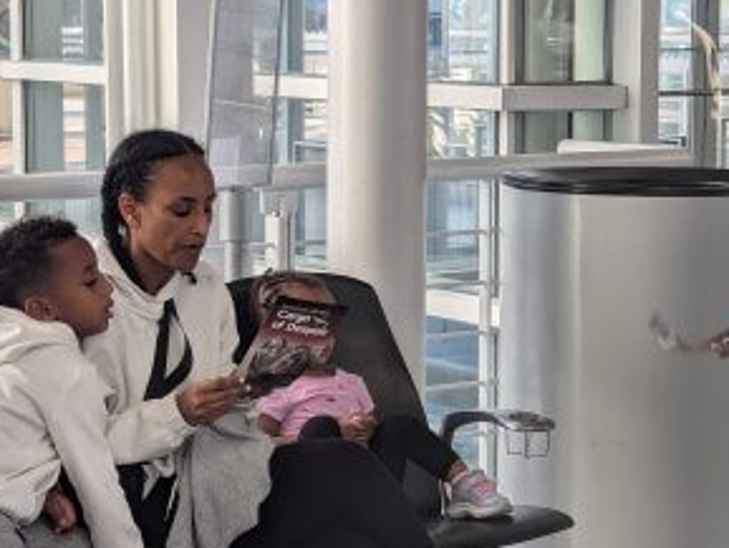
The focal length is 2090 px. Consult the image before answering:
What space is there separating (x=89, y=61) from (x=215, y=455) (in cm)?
361

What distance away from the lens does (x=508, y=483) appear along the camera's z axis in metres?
4.64

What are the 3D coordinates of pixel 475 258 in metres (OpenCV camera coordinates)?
(0.34, -0.05, 6.43)

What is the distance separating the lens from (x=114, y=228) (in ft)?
12.1

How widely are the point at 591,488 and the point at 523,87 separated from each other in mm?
1843

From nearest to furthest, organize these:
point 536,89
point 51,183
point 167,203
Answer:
point 167,203 < point 51,183 < point 536,89

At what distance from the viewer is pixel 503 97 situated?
5.98m

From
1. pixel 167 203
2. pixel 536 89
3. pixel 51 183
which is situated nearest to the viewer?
pixel 167 203

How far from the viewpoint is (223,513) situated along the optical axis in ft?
11.4

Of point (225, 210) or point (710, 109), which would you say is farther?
point (710, 109)

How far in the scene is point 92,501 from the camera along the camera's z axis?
3.35 meters

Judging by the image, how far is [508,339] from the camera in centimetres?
460

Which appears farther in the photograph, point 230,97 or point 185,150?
point 230,97

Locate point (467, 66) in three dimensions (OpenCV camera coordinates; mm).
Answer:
(303, -608, 6139)

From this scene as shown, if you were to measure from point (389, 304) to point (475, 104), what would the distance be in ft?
5.46

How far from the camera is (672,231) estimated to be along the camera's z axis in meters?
4.33

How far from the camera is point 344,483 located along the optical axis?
361cm

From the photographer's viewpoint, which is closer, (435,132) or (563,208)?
(563,208)

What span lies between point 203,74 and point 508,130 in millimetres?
1067

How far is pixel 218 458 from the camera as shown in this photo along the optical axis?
354cm

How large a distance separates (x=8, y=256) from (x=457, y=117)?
116 inches

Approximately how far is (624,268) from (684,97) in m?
2.05

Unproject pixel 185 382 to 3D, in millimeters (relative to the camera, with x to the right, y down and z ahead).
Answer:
(-307, 186, 3620)
